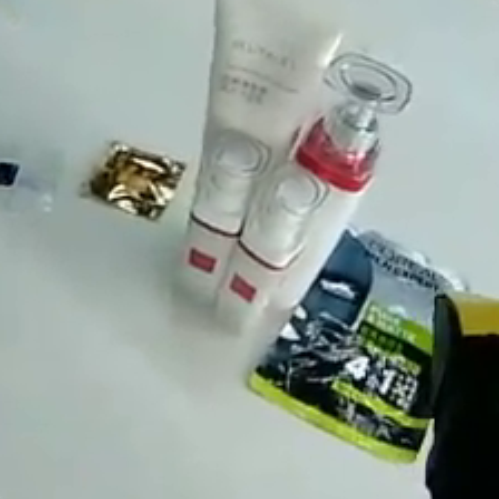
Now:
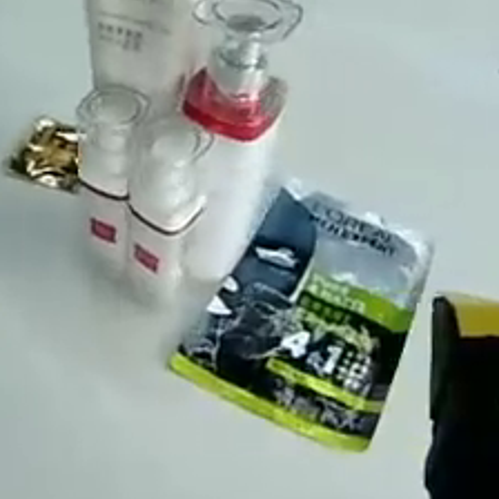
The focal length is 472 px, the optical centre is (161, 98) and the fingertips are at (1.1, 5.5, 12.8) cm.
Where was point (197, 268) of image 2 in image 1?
[280, 298]
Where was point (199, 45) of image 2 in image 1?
[320, 105]
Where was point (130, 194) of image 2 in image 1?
[243, 232]
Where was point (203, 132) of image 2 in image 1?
[319, 183]
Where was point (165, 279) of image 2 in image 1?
[255, 308]
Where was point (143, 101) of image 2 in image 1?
[264, 150]
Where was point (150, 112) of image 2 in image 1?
[271, 161]
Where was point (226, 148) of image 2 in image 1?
[337, 198]
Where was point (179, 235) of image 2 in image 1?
[283, 270]
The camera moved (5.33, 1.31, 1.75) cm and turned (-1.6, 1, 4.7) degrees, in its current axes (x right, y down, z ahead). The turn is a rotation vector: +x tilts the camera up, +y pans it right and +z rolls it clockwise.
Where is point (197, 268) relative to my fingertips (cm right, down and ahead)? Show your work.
Match in image 1: (280, 298)
Lens distortion: too large to triangulate
Depth ≈ 24.7 cm
Right of the camera ≈ 2.0 cm
Down from the camera ≈ 9.3 cm
From the fingertips = (right, down, depth) − fingertips = (2.0, 9.3, 24.7) − (1.1, 5.5, 12.8) = (0.9, 3.8, 11.9) cm
Would the fingertips close on that exact spot? no
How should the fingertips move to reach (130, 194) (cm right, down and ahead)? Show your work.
Match in image 1: (243, 232)
Lens distortion: small
Without the rotation = (243, 232) rotated by (1.6, -1, -4.7) degrees = (244, 211)
Shift in x = 244 − 130 = 114 px
Pixels from centre = 244 − 161 = 83 px
Depth = (focal length × move right − pixels from centre × move ahead) ÷ shift = (472 × 5.33 − 83 × 1.75) ÷ 114 = (2515.76 − 145.25) ÷ 114 = 2370.51 ÷ 114 = 20.8 cm
Right of the camera = (x − centre x) × depth ÷ focal length = (130 − 161) × 20.8 ÷ 472 = -1.4 cm
Down from the camera = (y − centre y) × depth ÷ focal length = (194 − 98) × 20.8 ÷ 472 = 4.2 cm
From the fingertips = (right, down, depth) − fingertips = (-1.4, 4.2, 20.8) − (1.1, 5.5, 12.8) = (-2.5, -1.3, 8.0) cm
Would the fingertips close on that exact spot? no
